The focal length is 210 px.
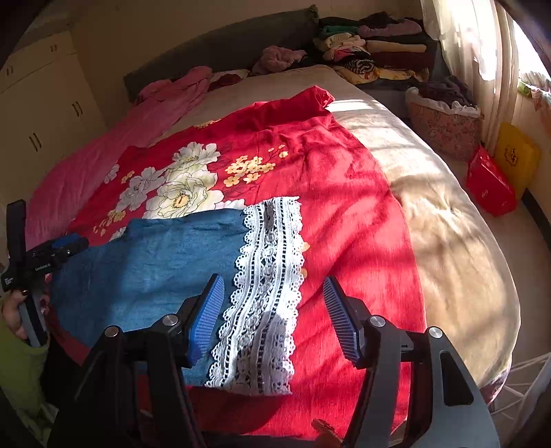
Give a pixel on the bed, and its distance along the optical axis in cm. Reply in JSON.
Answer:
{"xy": [448, 224], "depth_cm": 20.4}

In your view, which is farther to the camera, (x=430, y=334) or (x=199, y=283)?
(x=199, y=283)

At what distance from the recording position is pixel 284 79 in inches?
39.21

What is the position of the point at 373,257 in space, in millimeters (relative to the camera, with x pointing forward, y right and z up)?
(186, 96, -29)

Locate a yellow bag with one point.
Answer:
(517, 155)

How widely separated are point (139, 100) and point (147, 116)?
17.79 inches

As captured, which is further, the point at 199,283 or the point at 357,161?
the point at 357,161

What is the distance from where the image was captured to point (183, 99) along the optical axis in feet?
3.46

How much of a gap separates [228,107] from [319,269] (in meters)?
0.85

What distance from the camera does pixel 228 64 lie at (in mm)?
1481

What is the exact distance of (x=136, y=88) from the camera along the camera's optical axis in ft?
5.23

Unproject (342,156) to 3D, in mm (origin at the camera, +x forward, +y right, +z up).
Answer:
(296, 105, 105)

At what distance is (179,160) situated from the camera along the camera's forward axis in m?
0.47

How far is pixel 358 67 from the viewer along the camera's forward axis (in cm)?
107.4

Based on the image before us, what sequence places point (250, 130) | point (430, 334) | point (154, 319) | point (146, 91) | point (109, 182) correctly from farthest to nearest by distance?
1. point (146, 91)
2. point (109, 182)
3. point (250, 130)
4. point (154, 319)
5. point (430, 334)

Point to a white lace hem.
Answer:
(265, 293)

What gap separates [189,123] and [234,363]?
36.97 inches

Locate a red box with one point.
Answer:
(492,183)

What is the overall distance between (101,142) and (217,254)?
855 millimetres

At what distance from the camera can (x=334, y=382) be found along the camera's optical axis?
11.8 cm

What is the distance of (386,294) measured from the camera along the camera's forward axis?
17.3 cm
